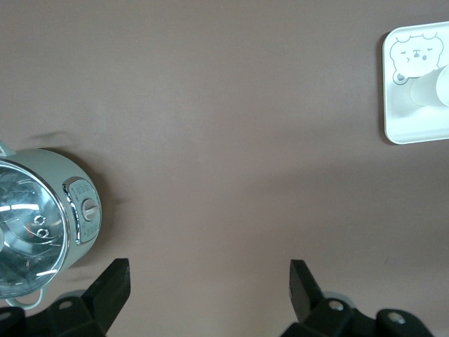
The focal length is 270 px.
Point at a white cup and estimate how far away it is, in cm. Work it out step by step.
Position in the image: (429, 91)
Edges: (429, 73), (429, 105)
Size in pixels = 105 - 73 = 32 px
Actual size ≈ 5.7 cm
Distance from the camera = focal length · actual size / size in pixels = 270 · 5.7 / 32 = 48.1 cm
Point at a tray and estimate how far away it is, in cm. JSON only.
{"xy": [415, 49], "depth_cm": 52.3}
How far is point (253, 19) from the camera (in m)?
0.519
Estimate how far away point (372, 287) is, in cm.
60.3
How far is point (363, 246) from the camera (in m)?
0.588
